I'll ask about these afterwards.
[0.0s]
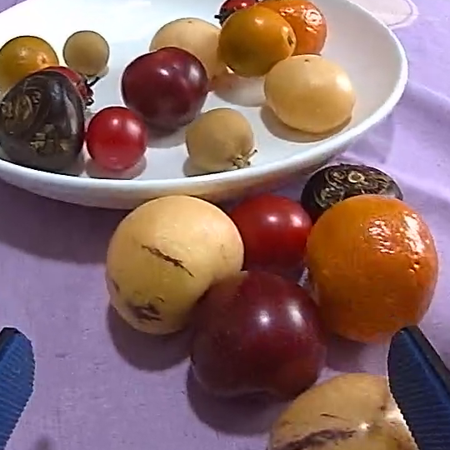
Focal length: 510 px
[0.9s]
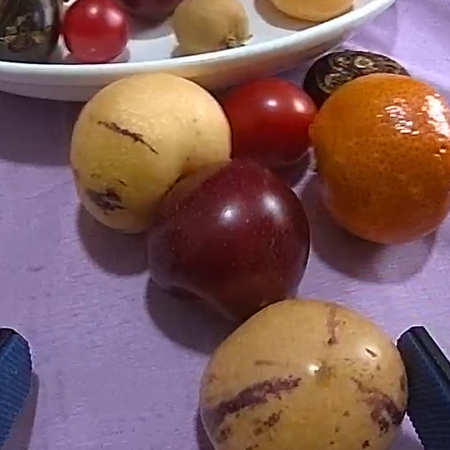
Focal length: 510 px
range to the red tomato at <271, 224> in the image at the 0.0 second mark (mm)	179
